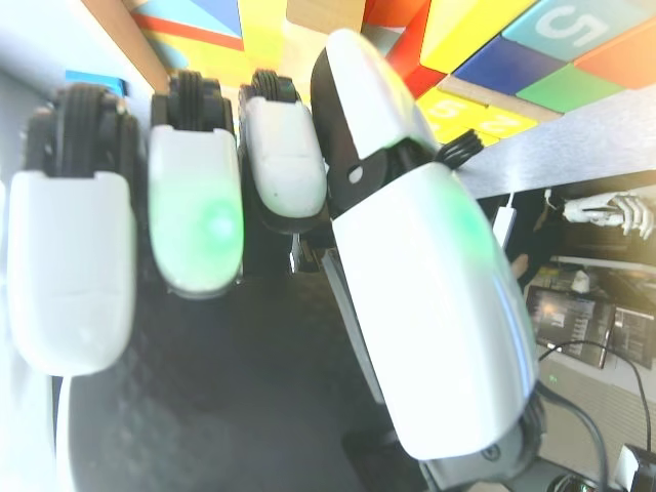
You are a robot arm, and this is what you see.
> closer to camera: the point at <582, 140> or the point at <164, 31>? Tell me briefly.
The point at <164, 31>.
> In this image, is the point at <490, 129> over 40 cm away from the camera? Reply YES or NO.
NO
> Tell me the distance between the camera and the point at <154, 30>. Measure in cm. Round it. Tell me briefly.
19 cm from the camera.
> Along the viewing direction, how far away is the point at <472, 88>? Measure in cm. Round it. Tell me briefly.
About 14 cm from the camera.
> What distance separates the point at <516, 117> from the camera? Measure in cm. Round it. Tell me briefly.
It's roughly 16 cm from the lens.
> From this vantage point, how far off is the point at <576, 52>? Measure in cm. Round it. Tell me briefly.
That's 10 cm.
